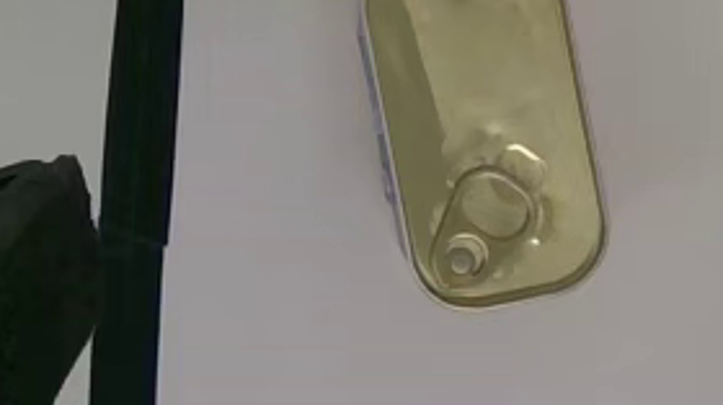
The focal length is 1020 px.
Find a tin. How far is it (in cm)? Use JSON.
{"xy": [484, 119], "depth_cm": 27.5}
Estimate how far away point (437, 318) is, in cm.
31.5
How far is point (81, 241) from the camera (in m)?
0.113
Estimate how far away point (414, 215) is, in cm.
27.1
